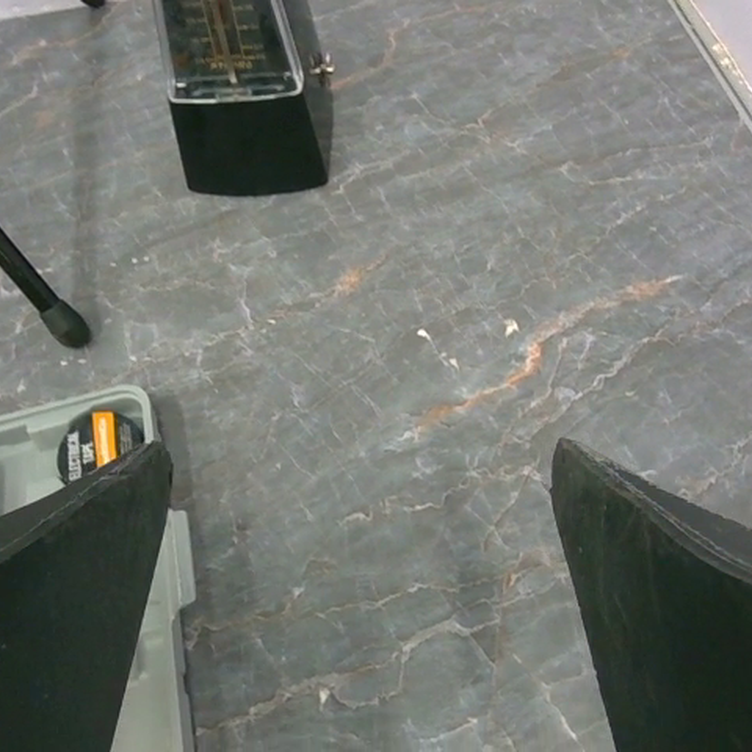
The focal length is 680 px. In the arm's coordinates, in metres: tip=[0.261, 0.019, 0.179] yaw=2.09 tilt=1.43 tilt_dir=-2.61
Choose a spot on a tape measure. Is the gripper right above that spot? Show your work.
Tape measure: at (102, 437)
Going straight down, the gripper lands at: (399, 620)
Error right in the picture ~ -0.142 m
Error up in the picture ~ 0.084 m
Picture right, in the arm's axes = (cos(yaw), sin(yaw)) = (cos(2.09), sin(2.09)) = (-0.496, 0.868)
Picture up, in the arm's axes = (-sin(yaw), cos(yaw)) = (-0.868, -0.496)
Move = error right * picture right + error up * picture up = -0.142 * (-0.496, 0.868) + 0.084 * (-0.868, -0.496) = (-0.002, -0.165) m
New position = tip + move = (0.261, 0.019) + (-0.002, -0.165) = (0.259, -0.146) m
Length of the move = sqrt((-0.002)**2 + (-0.165)**2) = 0.165 m
Lined up (within 0.02 m)? 0.165 >= 0.02, so no
